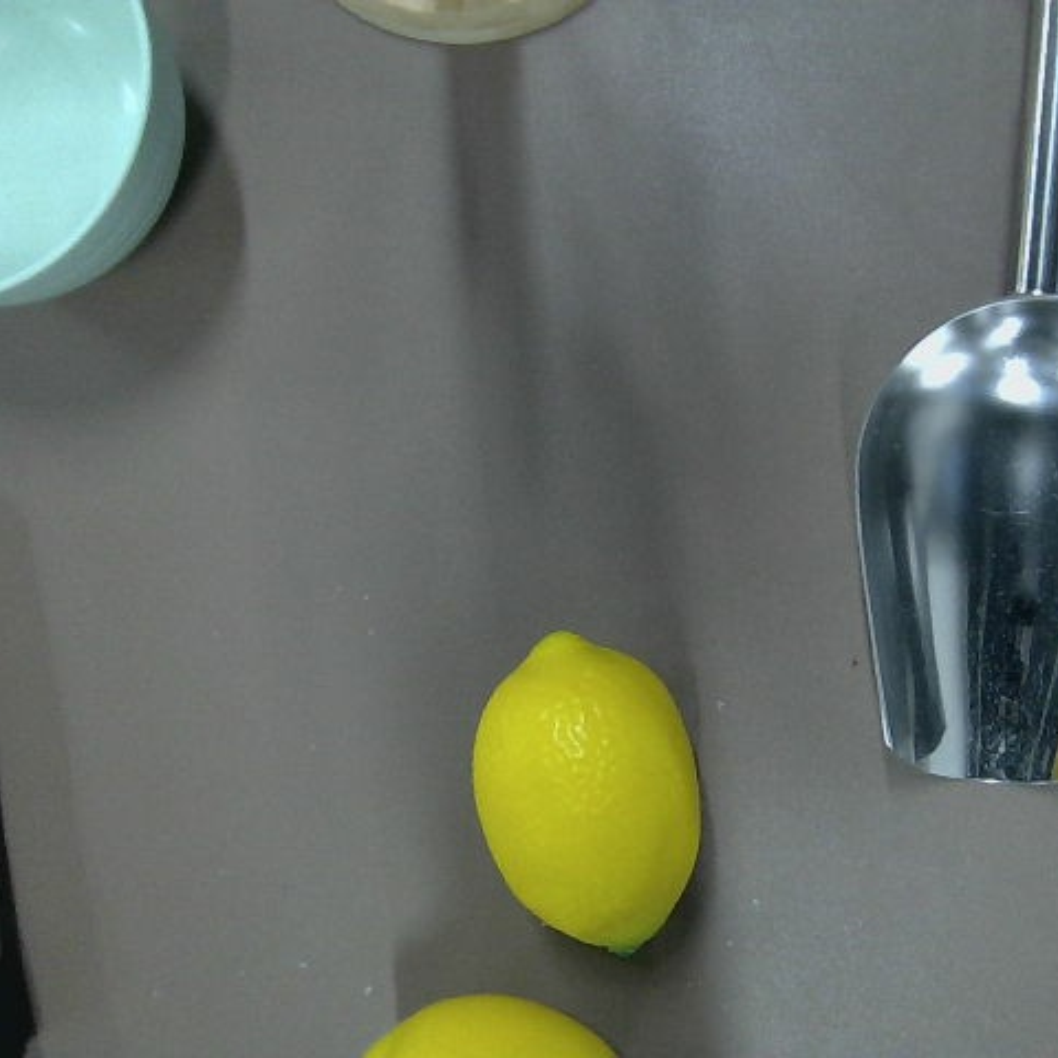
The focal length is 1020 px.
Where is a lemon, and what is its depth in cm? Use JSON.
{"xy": [583, 754], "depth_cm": 27.9}
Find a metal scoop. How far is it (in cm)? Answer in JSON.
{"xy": [1037, 439], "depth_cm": 29.0}
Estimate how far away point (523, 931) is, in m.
0.342
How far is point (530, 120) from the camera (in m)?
0.352
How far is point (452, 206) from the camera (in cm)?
35.4
